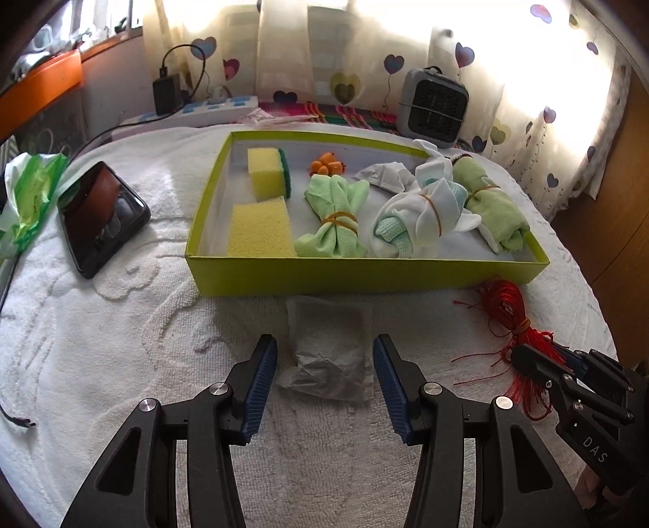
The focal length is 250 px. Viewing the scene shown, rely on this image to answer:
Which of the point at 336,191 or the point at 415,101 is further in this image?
the point at 415,101

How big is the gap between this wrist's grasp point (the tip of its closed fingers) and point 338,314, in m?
0.017

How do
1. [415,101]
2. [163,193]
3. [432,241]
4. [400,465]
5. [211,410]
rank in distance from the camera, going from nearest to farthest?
[211,410], [400,465], [432,241], [163,193], [415,101]

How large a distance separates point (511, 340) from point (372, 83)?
0.483m

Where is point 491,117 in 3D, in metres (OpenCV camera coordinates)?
(0.380, -0.360, 0.385)

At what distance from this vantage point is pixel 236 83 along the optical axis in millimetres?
342

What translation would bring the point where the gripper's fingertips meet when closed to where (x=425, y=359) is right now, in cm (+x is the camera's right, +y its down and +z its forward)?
(5.9, 1.4, 0.0)

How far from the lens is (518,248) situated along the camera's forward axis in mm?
180

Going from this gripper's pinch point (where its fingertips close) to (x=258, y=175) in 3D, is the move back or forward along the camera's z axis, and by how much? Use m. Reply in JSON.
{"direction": "forward", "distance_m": 0.027}

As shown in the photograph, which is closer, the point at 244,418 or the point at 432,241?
the point at 244,418

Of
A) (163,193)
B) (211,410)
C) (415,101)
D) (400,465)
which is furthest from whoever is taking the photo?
(415,101)

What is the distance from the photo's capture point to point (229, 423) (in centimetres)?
6.3

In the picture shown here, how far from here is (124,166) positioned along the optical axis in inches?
7.76

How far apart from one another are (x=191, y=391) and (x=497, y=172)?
0.506m

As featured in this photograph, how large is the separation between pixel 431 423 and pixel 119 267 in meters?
0.195

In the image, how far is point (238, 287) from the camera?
4.88 inches

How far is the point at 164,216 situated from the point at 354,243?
0.146 meters

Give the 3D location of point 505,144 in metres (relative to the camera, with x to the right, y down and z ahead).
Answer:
(0.494, -0.358, 0.474)

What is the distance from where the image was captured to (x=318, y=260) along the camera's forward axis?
113 millimetres

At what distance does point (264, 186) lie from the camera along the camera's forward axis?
167mm

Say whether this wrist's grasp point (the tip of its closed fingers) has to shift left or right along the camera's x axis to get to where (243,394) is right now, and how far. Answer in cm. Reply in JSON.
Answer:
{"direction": "left", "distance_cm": 2.6}

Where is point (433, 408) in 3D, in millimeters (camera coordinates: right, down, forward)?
(35, 43, 67)

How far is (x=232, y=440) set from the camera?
0.200 ft

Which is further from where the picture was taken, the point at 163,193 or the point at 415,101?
the point at 415,101

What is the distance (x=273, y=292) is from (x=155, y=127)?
1.146 ft

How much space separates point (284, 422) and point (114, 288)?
135 mm

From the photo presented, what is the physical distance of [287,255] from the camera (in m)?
0.116
